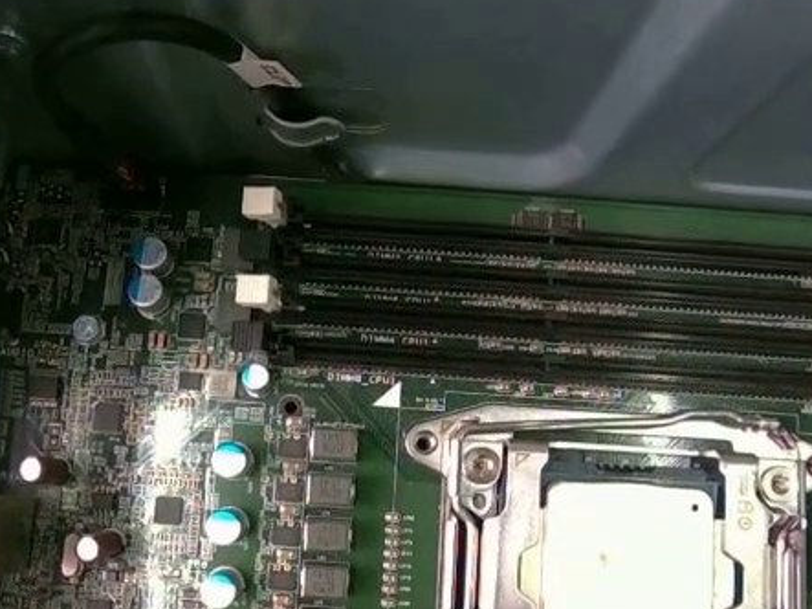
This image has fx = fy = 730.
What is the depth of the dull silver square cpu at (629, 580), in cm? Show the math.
Real size ≈ 3.9 cm
Opposite edges: (541, 578), (714, 582)
Size in pixels = √((714 - 541)² + (582 - 578)²) = 173 px
Depth = focal length × real size / size in pixels = 730 × 3.9 / 173 = 16.5 cm
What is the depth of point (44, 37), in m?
0.127
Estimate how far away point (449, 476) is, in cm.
16.7
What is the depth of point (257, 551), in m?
0.168
